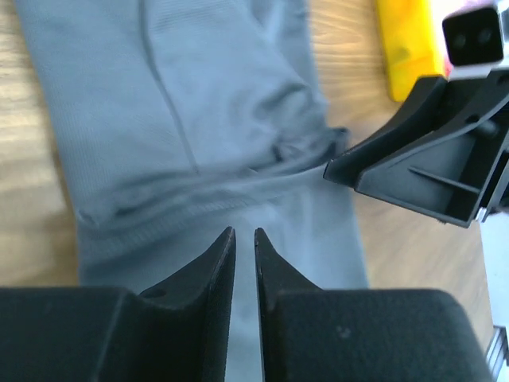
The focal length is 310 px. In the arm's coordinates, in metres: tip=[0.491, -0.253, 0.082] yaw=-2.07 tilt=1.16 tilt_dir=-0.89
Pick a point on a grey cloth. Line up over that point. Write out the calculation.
Grey cloth: at (186, 103)
Going straight down, the gripper lands at: (191, 234)
Offset right in the picture ≈ -0.006 m
Offset up in the picture ≈ 0.080 m
Picture right, in the arm's axes = (cos(yaw), sin(yaw)) = (cos(-2.07), sin(-2.07)) = (-0.479, -0.878)
Picture up, in the arm's axes = (-sin(yaw), cos(yaw)) = (0.878, -0.479)
Move = offset right * picture right + offset up * picture up = -0.006 * (-0.479, -0.878) + 0.080 * (0.878, -0.479) = (0.073, -0.033) m
Goal = tip + move = (0.491, -0.253) + (0.073, -0.033) = (0.564, -0.286) m
Length of the move = sqrt(0.073^2 + (-0.033)^2) = 0.080 m
Lined up before moving (within 0.02 m)? 0.080 >= 0.02, so no
